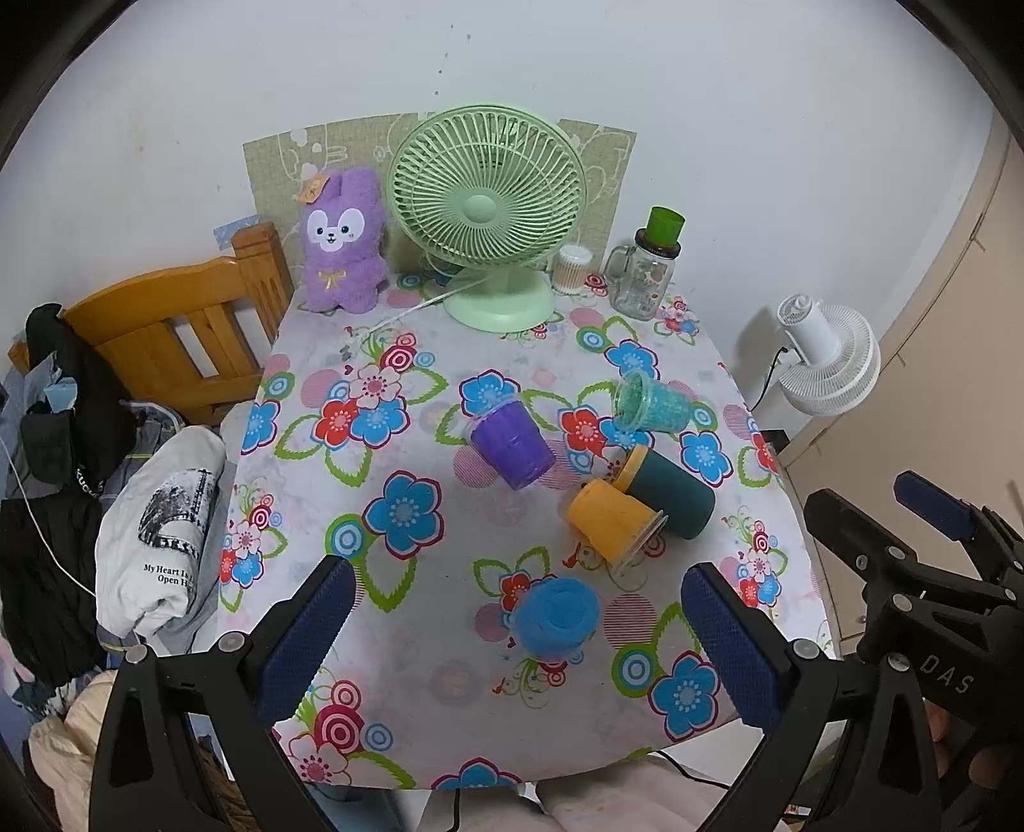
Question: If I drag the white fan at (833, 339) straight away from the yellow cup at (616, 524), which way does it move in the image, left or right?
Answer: Right

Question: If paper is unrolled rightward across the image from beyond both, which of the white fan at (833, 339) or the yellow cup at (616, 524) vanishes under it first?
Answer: The yellow cup

